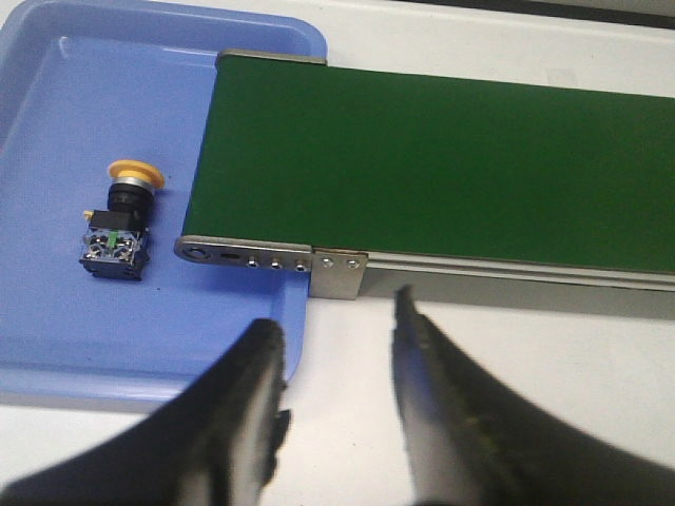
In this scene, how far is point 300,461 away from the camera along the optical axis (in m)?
0.314

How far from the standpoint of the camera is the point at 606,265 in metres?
0.317

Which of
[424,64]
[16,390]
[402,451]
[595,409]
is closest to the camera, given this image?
[16,390]

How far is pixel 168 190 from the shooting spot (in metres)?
0.390

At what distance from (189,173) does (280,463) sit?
218 millimetres

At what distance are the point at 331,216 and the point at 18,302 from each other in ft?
0.698

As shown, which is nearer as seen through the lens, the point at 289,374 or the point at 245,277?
the point at 289,374

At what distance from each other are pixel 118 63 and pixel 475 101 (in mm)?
299

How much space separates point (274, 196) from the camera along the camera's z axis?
1.051ft

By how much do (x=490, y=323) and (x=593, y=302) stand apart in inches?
3.20

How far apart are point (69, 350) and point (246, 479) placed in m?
0.287

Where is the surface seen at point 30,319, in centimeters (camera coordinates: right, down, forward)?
(-19.8, 5.8, 33.5)

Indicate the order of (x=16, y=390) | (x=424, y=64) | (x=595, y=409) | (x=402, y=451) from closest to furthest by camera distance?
(x=16, y=390) < (x=402, y=451) < (x=595, y=409) < (x=424, y=64)

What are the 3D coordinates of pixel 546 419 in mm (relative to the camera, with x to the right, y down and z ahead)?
(29, 27, 73)

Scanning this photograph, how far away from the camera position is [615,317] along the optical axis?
1.244 ft

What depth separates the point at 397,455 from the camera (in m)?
0.321

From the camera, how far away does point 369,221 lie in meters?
0.317

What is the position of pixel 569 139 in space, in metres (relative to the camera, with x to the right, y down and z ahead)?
(0.160, -0.062, 0.362)

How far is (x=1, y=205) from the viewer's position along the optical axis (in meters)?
0.373

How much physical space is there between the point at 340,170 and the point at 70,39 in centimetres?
29.0

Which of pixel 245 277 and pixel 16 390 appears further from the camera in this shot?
pixel 245 277

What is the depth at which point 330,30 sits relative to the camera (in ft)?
1.621

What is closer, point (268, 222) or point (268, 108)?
point (268, 222)
